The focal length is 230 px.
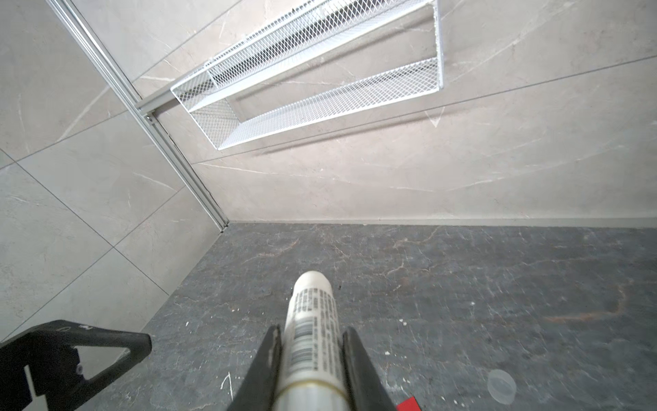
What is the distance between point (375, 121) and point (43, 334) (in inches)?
19.13

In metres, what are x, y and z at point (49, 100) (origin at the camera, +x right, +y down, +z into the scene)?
(-0.627, -0.237, 0.545)

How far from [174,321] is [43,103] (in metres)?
0.573

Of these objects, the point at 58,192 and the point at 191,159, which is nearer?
the point at 58,192

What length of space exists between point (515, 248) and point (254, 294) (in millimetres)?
525

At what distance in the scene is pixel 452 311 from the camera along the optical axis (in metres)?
0.358

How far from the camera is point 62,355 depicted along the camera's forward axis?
0.174 metres

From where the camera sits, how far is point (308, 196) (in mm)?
644

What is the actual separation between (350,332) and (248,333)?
0.459m

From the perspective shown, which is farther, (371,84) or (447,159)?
(447,159)

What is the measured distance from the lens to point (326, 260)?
537 millimetres

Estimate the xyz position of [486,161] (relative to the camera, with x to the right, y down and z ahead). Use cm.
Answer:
(30.8, -7.5, 40.9)

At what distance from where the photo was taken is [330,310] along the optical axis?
0.105 m

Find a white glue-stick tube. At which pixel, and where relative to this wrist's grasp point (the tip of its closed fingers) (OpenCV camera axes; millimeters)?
[312,302], offset (0, -9, 12)

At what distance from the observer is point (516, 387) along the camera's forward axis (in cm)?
27.3

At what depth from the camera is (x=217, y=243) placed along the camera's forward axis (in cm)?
78.7

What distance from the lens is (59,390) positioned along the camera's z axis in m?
0.173

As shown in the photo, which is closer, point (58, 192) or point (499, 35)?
point (499, 35)
